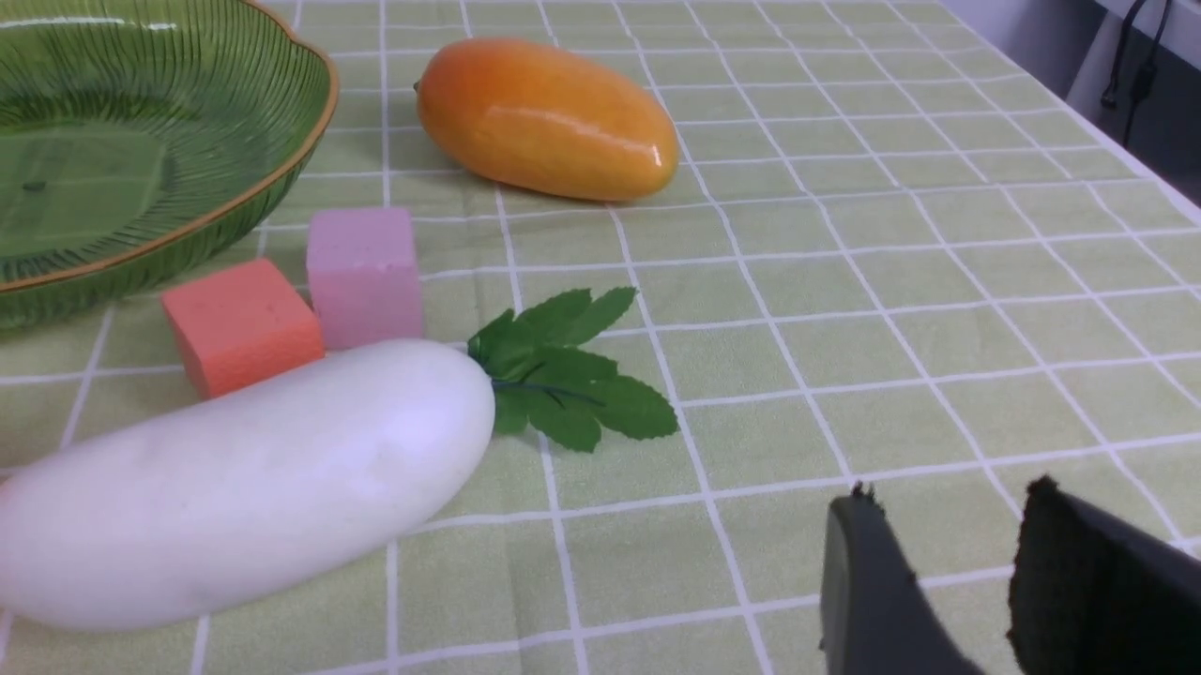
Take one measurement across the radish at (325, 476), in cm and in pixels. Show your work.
True size ≈ 5.3 cm
Edges: (288, 371), (354, 559)
Apparent size = sqrt((354 - 288)^2 + (559 - 371)^2) = 199 px
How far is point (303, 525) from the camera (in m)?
0.209
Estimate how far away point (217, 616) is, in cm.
22.6
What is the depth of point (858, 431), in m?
0.294
